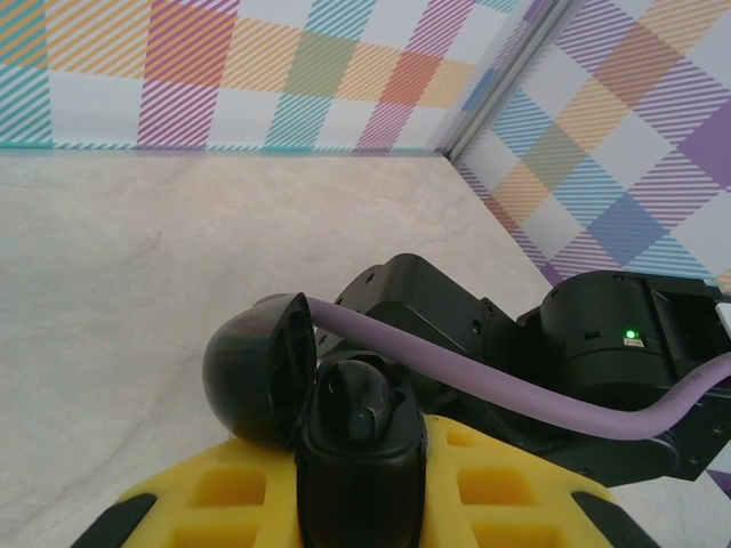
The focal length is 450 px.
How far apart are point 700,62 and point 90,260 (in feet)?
2.625

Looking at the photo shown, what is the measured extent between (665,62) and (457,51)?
0.299 metres

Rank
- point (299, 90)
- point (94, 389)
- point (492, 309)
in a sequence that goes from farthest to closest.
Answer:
point (299, 90) > point (94, 389) > point (492, 309)

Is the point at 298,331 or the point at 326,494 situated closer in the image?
the point at 326,494

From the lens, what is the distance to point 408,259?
20.5 centimetres

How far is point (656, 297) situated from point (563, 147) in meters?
0.668

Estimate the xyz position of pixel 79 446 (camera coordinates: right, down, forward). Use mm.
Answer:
(-202, 124, 321)

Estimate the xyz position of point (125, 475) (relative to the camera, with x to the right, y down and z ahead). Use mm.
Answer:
(-170, 145, 322)

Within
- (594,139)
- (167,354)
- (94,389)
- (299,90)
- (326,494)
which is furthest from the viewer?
(594,139)

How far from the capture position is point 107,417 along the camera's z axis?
1.119ft

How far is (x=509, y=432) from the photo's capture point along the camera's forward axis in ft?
0.629

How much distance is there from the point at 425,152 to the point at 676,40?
41.7cm

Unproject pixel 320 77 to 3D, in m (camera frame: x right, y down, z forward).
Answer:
(-0.053, -0.273, 0.615)

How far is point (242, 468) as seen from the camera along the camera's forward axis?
0.221ft

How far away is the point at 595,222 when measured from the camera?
752mm

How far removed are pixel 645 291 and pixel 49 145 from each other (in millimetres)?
577

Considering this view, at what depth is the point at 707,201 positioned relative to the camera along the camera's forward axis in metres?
0.631

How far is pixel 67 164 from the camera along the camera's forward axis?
1.554 ft

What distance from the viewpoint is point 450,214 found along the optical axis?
2.457 feet

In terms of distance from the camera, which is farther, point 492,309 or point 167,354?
point 167,354

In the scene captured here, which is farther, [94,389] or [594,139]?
[594,139]

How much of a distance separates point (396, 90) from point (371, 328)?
2.232 feet

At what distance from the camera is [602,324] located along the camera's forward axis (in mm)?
183
